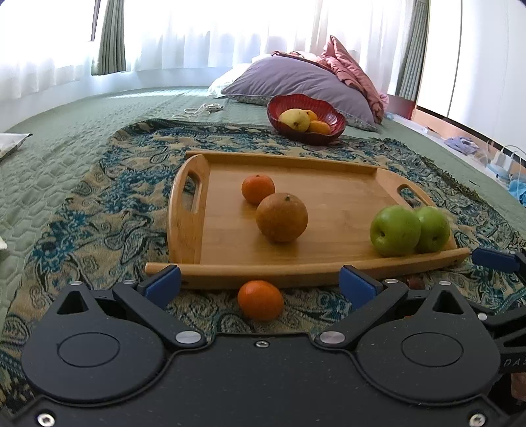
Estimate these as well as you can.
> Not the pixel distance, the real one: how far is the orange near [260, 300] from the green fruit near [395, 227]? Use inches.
approximately 6.0 in
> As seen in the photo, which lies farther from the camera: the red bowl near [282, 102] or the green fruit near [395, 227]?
the red bowl
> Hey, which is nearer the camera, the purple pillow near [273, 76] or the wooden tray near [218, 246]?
the wooden tray
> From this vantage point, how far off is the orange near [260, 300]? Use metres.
approximately 0.167 m
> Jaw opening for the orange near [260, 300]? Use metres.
approximately 0.034 m
